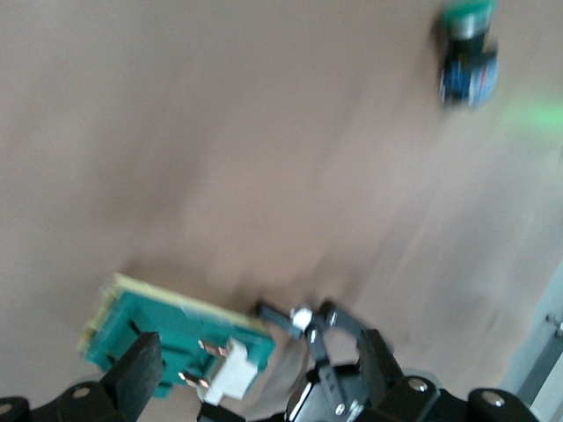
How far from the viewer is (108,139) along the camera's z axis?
0.179m

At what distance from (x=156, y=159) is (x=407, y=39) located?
208 mm

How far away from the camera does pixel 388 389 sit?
11.1 centimetres

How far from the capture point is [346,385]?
0.257 meters

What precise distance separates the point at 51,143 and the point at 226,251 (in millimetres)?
120

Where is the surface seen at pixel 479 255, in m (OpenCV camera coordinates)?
(0.246, 0.054, 0.424)

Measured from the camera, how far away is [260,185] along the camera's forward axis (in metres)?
0.234

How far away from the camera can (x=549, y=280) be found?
0.574m

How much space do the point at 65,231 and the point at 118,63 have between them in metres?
0.093

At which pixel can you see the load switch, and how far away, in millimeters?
[198, 327], 209 millimeters

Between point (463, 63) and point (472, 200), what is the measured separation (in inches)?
6.53

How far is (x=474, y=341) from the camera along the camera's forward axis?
1.635ft

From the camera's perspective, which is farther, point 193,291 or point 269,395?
point 269,395

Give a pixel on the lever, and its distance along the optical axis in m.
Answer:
(231, 376), 0.222 m

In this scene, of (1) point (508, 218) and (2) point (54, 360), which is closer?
(2) point (54, 360)

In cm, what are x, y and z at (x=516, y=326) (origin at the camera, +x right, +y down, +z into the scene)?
(39.2, 19.2, 56.6)

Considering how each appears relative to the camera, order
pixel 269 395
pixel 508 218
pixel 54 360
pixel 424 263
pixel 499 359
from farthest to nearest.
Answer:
pixel 499 359 → pixel 508 218 → pixel 424 263 → pixel 269 395 → pixel 54 360

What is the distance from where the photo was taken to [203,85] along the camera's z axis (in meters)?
0.195

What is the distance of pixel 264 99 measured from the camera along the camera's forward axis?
0.711 feet
